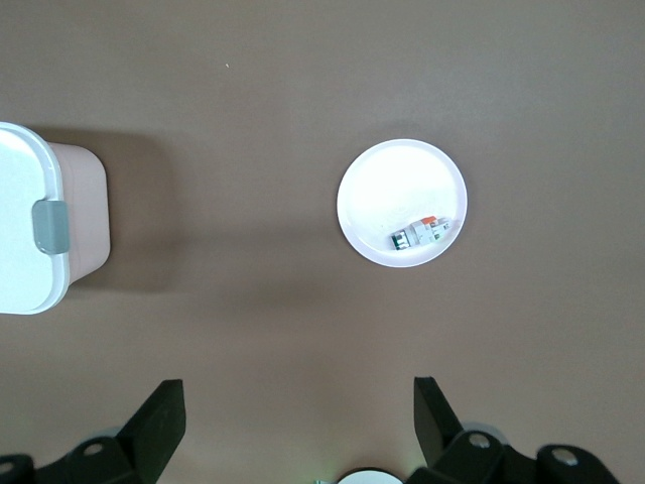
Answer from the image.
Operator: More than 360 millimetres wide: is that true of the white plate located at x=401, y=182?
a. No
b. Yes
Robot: a.
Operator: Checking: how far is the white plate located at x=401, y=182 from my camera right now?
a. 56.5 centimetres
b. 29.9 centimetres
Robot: a.
